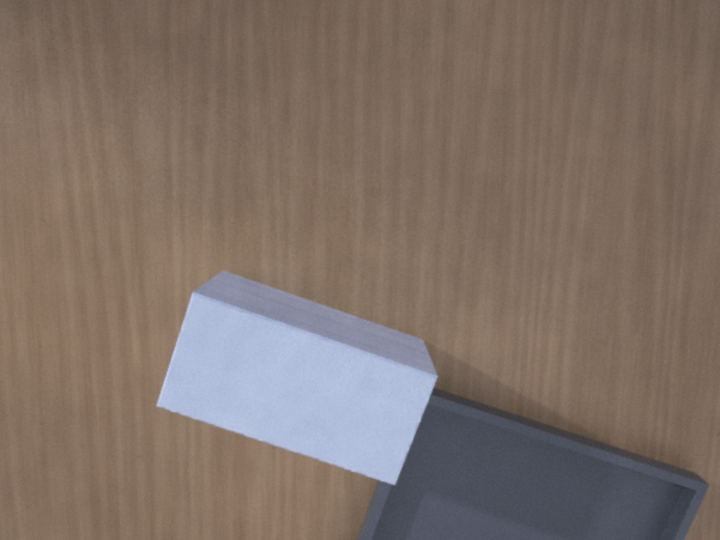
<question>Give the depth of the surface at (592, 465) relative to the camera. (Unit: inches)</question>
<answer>~12.5 in</answer>
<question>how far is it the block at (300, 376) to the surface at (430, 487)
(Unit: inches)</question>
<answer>~4.7 in</answer>
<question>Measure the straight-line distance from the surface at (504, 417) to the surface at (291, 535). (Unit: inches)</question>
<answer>~5.4 in</answer>
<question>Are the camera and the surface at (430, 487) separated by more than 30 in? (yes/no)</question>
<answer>no</answer>
